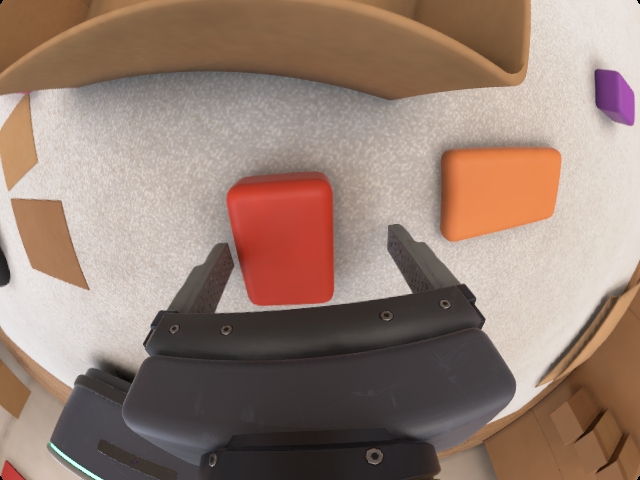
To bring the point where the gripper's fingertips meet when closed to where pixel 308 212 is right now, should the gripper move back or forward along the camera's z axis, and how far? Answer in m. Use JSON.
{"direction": "back", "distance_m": 0.018}

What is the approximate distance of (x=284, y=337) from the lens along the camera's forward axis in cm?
6.5

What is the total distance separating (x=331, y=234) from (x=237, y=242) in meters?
0.063

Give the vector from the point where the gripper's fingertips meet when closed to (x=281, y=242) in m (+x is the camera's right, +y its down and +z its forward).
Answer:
(-0.017, -0.003, -0.010)

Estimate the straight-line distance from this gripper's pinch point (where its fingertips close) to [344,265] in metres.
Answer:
0.057

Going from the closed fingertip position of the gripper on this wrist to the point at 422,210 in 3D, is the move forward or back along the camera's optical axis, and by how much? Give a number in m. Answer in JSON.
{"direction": "forward", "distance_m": 0.024}

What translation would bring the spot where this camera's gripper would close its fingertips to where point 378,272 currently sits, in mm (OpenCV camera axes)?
(62, 26, 51)

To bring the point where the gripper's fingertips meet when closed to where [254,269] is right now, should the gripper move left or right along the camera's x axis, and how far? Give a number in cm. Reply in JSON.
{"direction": "left", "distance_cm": 3.8}

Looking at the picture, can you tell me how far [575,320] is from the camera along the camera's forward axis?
0.350 m

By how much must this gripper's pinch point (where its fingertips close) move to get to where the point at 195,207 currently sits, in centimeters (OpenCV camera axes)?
(-9.3, -3.1, 1.2)

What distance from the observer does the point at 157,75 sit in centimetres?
12.2

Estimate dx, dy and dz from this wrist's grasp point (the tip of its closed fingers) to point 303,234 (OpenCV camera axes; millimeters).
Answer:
(-3, -8, -12)

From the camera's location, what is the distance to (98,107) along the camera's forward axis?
0.401 ft

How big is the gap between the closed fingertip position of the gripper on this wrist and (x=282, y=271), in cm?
2.5

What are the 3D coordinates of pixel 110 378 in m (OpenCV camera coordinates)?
(-0.377, 0.249, 0.260)

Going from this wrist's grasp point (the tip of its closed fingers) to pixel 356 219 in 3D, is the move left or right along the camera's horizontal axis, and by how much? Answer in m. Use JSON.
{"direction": "right", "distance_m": 0.037}

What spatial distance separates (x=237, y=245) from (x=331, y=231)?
0.210 ft

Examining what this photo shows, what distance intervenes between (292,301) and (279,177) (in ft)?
0.302

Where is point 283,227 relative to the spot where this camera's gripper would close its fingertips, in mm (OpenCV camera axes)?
(-15, -12, -15)

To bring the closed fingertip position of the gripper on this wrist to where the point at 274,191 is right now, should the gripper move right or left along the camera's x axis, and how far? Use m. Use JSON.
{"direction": "left", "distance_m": 0.019}
